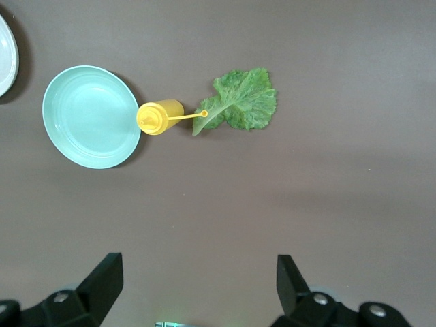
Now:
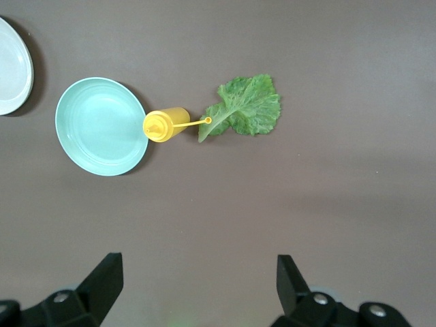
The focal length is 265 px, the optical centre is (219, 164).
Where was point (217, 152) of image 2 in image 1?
[211, 147]
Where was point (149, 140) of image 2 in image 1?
[142, 132]
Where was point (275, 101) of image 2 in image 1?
[271, 95]
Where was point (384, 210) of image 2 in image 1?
[375, 207]
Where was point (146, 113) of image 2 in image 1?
[139, 104]
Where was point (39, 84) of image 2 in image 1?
[25, 71]
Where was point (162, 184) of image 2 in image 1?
[154, 178]
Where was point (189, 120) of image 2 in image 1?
[183, 113]
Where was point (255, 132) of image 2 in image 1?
[250, 127]
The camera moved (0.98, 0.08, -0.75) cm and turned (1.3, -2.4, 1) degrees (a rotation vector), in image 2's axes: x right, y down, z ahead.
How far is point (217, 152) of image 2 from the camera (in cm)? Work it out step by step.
In image 1: (211, 147)
Lens distortion: small
Corrected for the turn = (211, 147) rotated by (-1.3, 2.4, -1) degrees = (222, 153)
Parallax in x = 222 − 217 = 5 px, too small to triangulate
Depth ≈ 54.1 cm
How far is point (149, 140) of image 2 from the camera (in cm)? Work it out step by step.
In image 1: (142, 132)
Lens distortion: small
Corrected for the turn = (142, 132) rotated by (-1.3, 2.4, -1) degrees = (154, 140)
Parallax in x = 154 − 149 = 5 px, too small to triangulate
Depth ≈ 55.2 cm
